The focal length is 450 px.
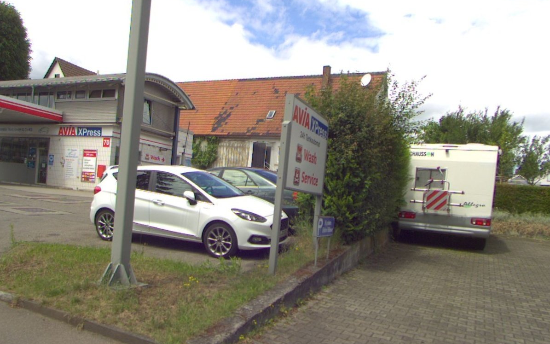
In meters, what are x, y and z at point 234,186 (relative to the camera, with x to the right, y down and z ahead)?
(-0.83, 0.28, 9.20)

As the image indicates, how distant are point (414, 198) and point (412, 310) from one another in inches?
257

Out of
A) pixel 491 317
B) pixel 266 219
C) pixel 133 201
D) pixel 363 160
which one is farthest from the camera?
pixel 363 160

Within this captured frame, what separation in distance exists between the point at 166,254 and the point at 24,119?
22910mm

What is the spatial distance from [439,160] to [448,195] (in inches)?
38.5

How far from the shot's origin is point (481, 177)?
11.8 meters

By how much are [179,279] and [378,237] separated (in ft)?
20.8

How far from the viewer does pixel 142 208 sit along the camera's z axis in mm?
8225

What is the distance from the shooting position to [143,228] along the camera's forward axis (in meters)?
8.25

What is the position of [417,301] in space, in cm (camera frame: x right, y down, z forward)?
(209, 183, 671)

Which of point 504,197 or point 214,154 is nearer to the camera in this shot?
point 504,197

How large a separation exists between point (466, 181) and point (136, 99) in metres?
9.45

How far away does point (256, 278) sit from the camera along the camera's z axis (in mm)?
6101

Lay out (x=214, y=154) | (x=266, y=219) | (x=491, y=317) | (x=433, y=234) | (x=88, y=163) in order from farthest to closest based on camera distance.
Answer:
(x=214, y=154)
(x=88, y=163)
(x=433, y=234)
(x=266, y=219)
(x=491, y=317)

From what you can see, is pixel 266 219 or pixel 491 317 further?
pixel 266 219

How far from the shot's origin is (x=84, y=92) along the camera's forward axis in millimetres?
26017

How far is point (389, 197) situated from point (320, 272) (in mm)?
3802

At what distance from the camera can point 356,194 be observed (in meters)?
8.38

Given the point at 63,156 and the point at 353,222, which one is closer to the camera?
the point at 353,222

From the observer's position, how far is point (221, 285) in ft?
18.4

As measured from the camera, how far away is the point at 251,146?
3943 centimetres

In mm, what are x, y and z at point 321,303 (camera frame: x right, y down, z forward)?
(632, 1704, 6061)

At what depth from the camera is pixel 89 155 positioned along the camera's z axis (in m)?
25.4
